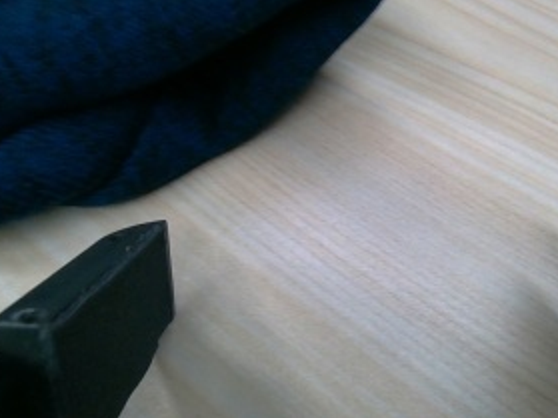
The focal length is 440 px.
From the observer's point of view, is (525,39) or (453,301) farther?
(525,39)

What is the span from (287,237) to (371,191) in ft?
0.088

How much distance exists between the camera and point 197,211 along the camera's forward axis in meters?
0.121

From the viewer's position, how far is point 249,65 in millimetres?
120

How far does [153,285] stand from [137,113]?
51mm

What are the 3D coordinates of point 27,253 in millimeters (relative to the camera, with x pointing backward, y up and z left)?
(-119, -11, 64)

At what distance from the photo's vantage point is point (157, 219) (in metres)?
0.121

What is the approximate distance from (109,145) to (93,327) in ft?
0.191

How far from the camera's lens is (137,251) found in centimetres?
7.6

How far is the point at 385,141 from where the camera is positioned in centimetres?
12.6

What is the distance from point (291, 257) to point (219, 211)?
24mm

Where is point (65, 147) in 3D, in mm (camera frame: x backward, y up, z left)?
(-107, 14, 49)

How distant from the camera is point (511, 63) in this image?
137mm

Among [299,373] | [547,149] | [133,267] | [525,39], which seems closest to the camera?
[133,267]

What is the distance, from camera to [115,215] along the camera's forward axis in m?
0.122

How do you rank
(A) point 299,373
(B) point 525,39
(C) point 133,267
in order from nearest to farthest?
(C) point 133,267
(A) point 299,373
(B) point 525,39

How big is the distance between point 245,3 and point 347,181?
53 mm

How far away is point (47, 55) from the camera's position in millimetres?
91

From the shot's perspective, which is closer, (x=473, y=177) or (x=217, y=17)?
(x=217, y=17)

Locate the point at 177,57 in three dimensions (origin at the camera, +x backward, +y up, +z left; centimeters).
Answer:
(-9.8, 3.3, 2.2)

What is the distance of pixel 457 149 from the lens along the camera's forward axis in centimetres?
12.3

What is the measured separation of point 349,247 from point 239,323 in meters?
0.033
